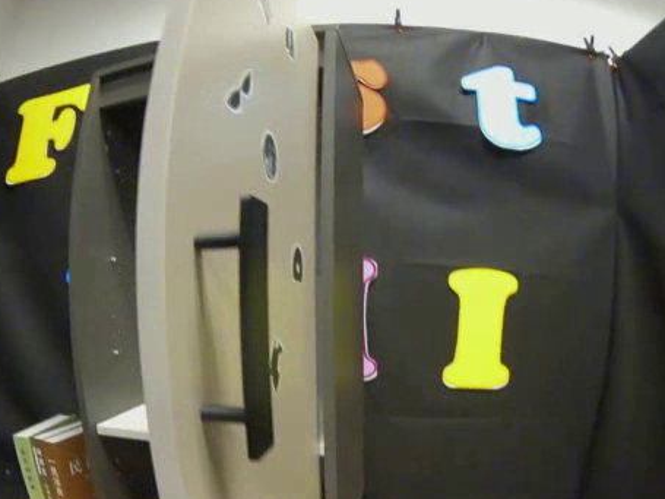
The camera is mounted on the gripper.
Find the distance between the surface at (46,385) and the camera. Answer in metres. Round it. 1.03 metres
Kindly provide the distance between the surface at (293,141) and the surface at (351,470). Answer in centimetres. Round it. 54 centimetres
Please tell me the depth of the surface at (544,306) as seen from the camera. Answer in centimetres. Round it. 102 centimetres
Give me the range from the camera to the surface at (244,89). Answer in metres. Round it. 0.32 metres
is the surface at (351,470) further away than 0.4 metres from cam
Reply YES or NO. YES
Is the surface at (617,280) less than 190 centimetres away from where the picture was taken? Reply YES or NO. YES
